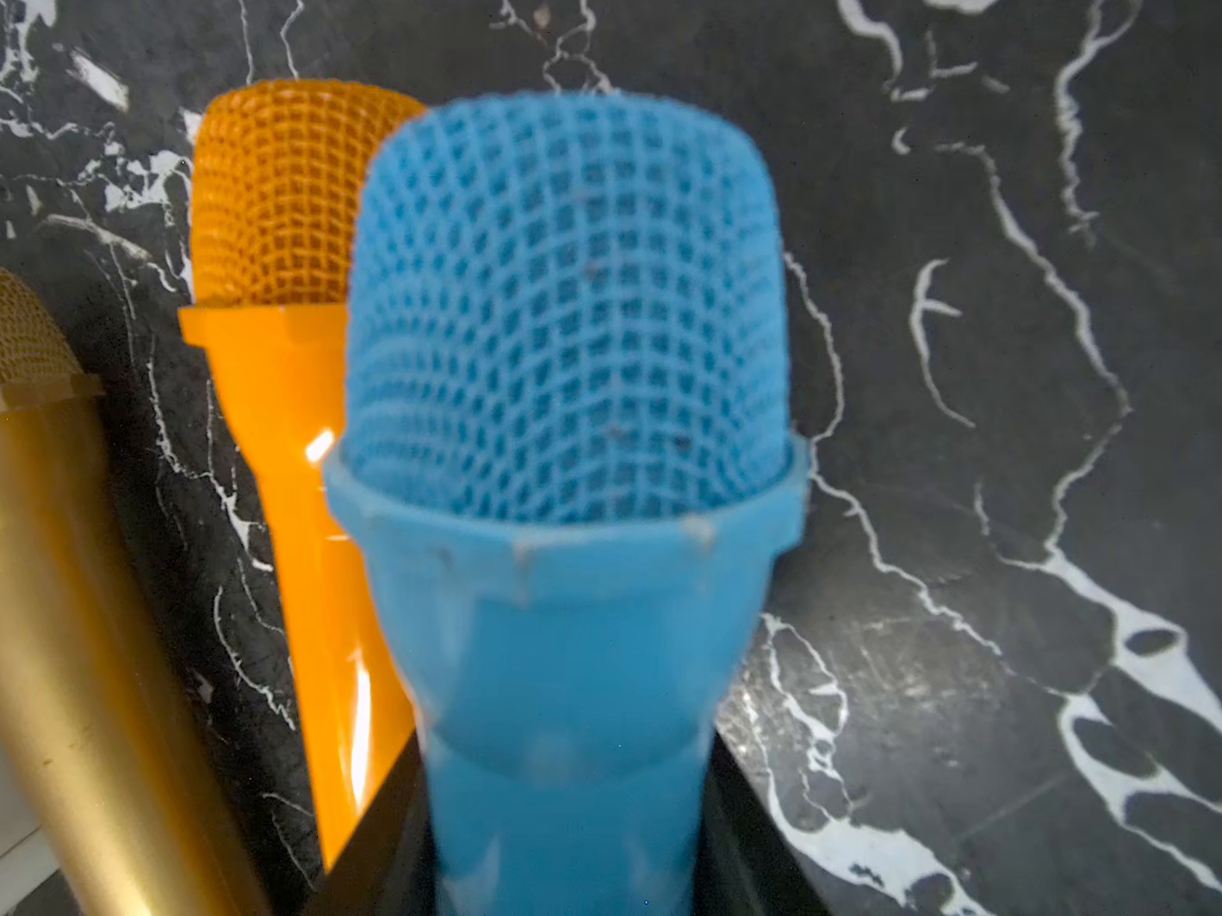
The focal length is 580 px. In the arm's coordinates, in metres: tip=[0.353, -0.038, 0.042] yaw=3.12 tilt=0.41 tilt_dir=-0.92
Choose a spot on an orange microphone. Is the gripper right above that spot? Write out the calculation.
Orange microphone: pixel (292, 139)
Spot straight below the gripper: (631, 639)
Gap right in the picture ~ -0.049 m
Gap up in the picture ~ 0.089 m
Picture right, in the arm's axes = (cos(yaw), sin(yaw)) = (cos(3.12), sin(3.12)) = (-1.000, 0.022)
Picture up, in the arm's axes = (-sin(yaw), cos(yaw)) = (-0.022, -1.000)
Move = gap right * picture right + gap up * picture up = -0.049 * (-1.000, 0.022) + 0.089 * (-0.022, -1.000) = (0.047, -0.090) m
New position = tip + move = (0.353, -0.038) + (0.047, -0.090) = (0.400, -0.128) m
Distance to move = sqrt(0.047**2 + (-0.090)**2) = 0.102 m
Lined up (within 0.02 m)? 0.102 >= 0.02, so no
